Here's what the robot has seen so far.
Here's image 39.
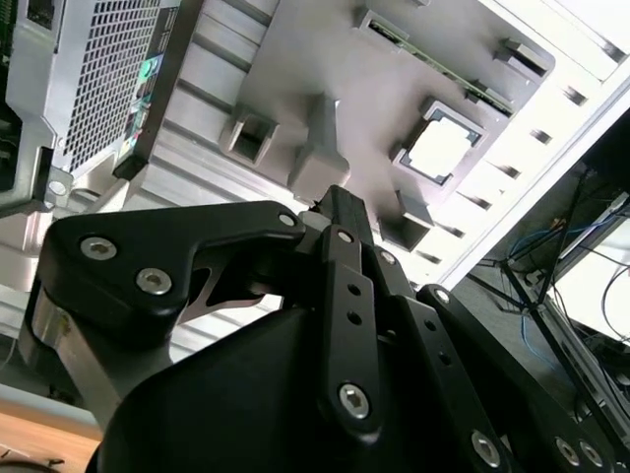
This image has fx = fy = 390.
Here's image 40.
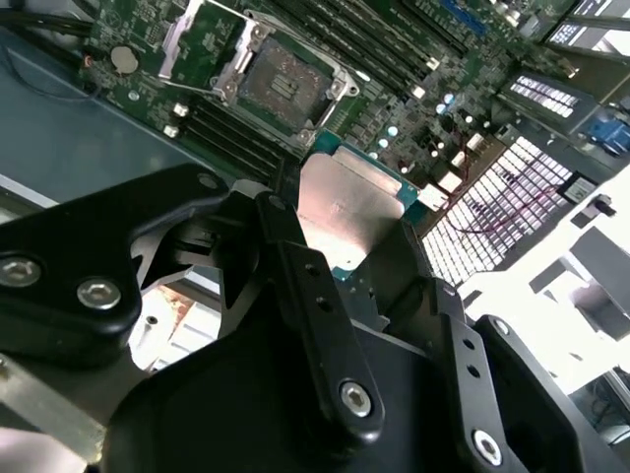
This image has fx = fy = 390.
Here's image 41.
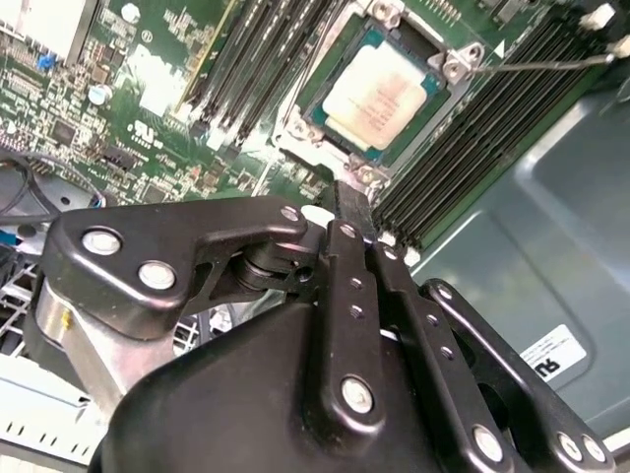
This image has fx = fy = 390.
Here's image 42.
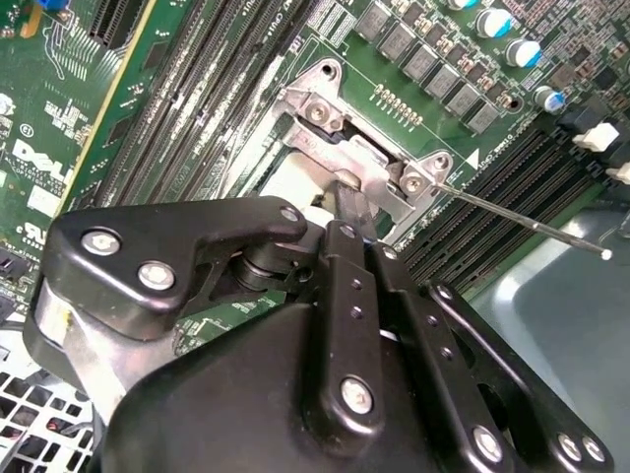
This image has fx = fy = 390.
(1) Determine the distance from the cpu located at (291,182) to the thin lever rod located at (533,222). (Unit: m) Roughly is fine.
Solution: 0.08 m.
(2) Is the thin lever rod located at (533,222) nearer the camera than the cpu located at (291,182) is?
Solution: Yep.
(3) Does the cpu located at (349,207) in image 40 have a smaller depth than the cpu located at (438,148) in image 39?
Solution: Yep.
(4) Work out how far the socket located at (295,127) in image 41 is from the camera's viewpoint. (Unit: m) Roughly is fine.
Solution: 0.21 m.
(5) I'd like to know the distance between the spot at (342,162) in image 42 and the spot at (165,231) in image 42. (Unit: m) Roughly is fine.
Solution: 0.08 m.
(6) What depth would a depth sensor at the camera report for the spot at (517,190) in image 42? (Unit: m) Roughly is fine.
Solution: 0.16 m.
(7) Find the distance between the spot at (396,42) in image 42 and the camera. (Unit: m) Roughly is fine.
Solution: 0.13 m.
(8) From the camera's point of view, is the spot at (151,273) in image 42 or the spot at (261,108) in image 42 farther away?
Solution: The spot at (261,108) in image 42.
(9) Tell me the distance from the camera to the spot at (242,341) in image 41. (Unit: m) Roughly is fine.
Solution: 0.07 m.
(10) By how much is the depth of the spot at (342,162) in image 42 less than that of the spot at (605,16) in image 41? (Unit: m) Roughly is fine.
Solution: 0.02 m.
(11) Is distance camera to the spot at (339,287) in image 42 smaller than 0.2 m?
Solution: Yep.
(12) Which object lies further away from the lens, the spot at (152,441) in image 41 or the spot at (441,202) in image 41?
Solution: The spot at (441,202) in image 41.
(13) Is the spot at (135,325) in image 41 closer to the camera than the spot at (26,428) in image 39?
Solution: Yep.
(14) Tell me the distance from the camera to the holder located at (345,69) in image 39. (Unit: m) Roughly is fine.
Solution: 0.32 m.
